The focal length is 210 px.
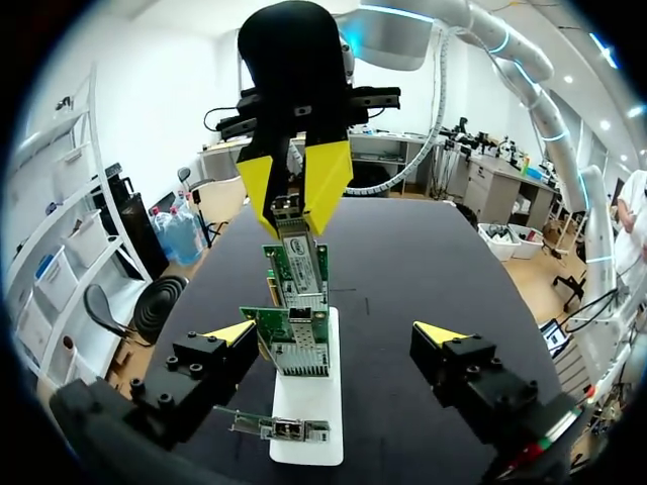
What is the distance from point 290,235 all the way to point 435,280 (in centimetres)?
33.5

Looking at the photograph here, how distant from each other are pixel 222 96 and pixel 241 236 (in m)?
3.219

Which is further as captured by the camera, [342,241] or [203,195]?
[203,195]

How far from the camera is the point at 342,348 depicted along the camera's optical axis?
0.872 feet

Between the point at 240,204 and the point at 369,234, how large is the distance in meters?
1.190

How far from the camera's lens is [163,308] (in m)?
0.556

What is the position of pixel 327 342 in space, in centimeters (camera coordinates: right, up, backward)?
(-0.6, -8.1, -16.8)

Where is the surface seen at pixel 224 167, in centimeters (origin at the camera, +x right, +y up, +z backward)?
(-161.7, 119.0, -271.6)

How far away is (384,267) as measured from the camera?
396 mm

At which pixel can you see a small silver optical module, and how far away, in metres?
[286,209], 0.106 metres

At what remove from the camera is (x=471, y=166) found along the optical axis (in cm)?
162.2

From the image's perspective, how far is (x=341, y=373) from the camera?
236 millimetres

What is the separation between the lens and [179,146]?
5.925ft

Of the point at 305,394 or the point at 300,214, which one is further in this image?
the point at 305,394

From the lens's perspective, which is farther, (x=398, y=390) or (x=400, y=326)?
(x=400, y=326)

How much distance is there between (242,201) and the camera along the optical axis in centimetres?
138.1

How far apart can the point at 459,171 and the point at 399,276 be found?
223.4cm

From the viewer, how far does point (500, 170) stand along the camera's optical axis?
1.364 metres
